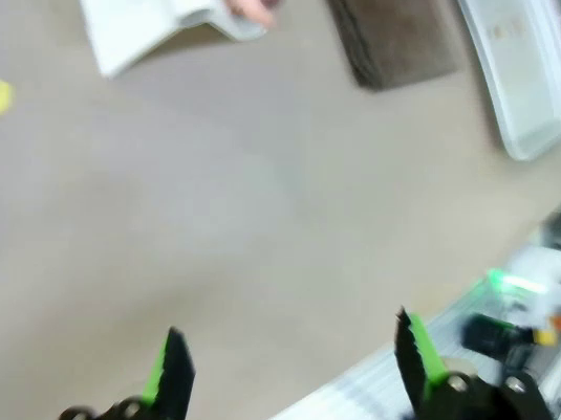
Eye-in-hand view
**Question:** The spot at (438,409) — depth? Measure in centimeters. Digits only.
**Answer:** 8.0

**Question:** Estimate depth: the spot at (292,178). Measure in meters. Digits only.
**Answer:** 0.332

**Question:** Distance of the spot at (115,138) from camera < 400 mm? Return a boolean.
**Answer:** True

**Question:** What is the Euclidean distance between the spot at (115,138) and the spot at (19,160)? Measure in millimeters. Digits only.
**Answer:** 78

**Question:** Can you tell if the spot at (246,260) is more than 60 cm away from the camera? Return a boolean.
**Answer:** False

